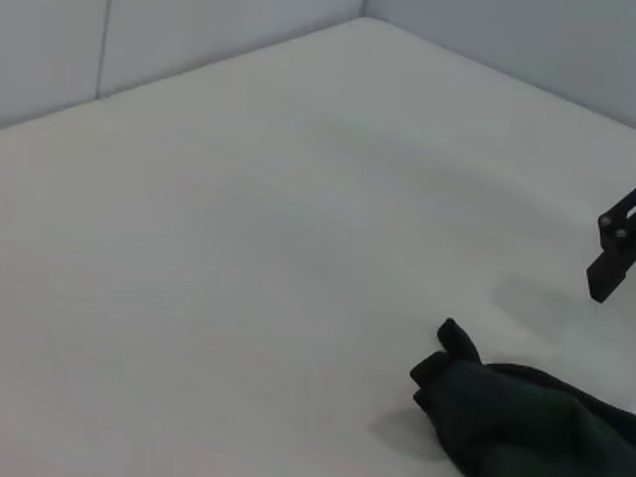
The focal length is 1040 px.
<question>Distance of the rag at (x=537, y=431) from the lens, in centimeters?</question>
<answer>Roughly 47.9 cm</answer>
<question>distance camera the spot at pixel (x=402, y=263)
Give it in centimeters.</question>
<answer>Roughly 63.9 cm</answer>
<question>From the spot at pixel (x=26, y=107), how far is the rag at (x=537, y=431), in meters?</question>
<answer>Roughly 0.383 m</answer>
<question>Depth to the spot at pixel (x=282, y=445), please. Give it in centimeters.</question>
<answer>Roughly 46.7 cm</answer>
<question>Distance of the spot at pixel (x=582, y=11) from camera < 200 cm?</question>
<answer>Yes</answer>
